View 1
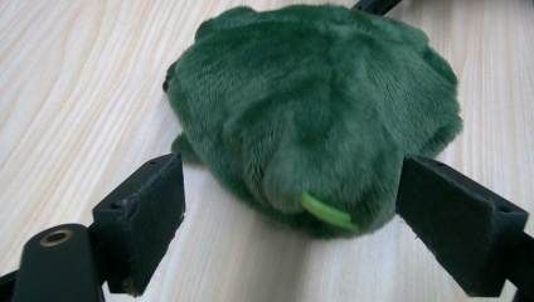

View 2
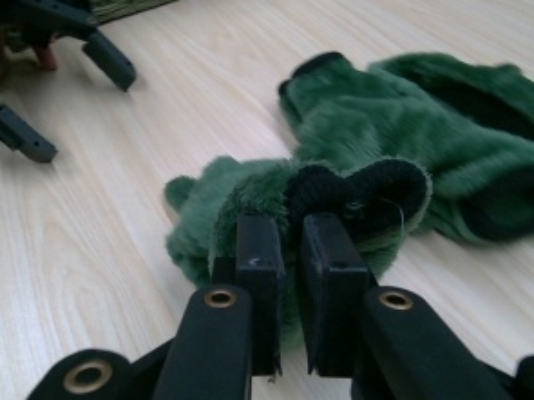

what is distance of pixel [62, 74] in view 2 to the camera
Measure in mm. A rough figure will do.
It's 304mm away.

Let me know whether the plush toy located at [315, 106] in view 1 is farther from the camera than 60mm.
Yes

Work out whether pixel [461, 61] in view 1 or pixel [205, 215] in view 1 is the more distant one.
Looks like pixel [461, 61] in view 1.

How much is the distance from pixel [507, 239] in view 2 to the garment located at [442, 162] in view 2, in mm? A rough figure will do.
I get 54mm.

